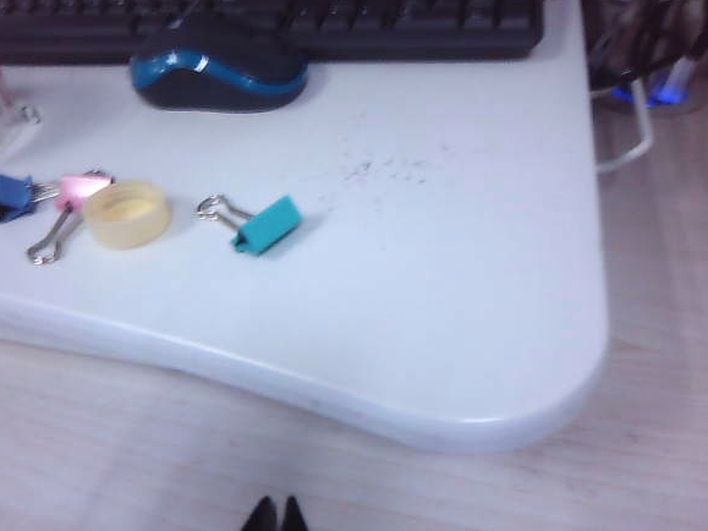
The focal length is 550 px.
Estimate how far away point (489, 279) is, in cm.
19.5
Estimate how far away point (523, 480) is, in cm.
20.3
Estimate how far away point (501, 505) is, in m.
0.20
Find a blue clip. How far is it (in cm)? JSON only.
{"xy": [16, 197], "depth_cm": 24.9}
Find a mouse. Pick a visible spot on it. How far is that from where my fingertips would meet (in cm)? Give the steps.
Where the fingertips would meet: at (282, 504), depth ≈ 9.6 cm
Mouse: at (201, 64), depth ≈ 28.5 cm
Forward = object depth − fingertip depth = 28.5 − 9.6 = 18.9 cm
Right of the fingertips ≈ -5.9 cm
Down from the fingertips ≈ -15.2 cm
Total distance = √(forward² + right² + down²) = √(18.9² + (-5.9)² + (-15.2)²) = 25.0 cm
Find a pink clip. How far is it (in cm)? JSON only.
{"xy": [76, 186], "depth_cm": 24.7}
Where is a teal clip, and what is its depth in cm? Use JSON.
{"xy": [263, 228], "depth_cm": 21.0}
